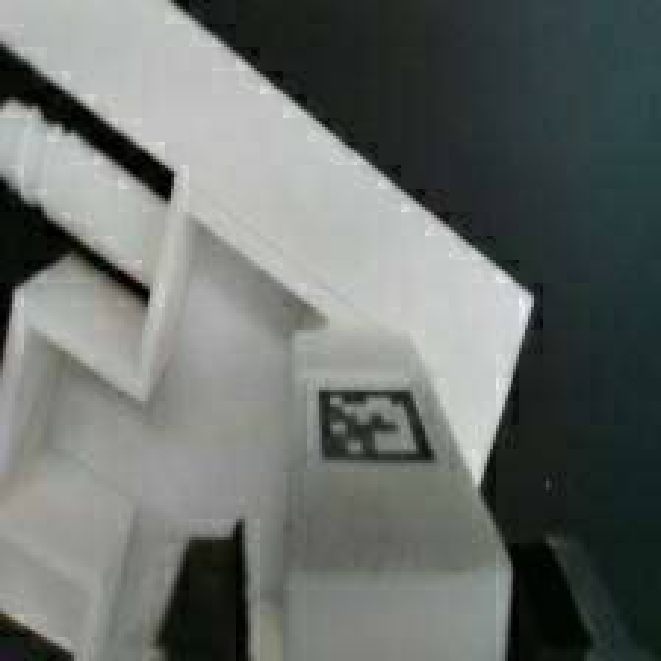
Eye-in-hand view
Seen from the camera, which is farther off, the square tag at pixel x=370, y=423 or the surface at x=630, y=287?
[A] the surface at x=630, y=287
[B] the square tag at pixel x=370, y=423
[A]
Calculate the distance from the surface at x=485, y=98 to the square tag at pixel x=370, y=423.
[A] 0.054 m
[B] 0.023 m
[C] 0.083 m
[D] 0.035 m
[C]
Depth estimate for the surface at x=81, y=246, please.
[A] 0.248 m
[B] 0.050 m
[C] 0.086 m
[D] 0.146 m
[D]
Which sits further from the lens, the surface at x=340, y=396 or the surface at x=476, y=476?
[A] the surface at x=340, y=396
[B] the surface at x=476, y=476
[B]
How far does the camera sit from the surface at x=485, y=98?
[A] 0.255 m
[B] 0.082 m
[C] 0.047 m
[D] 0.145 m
[D]
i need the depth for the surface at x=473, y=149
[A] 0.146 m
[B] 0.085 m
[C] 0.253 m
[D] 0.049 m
[A]
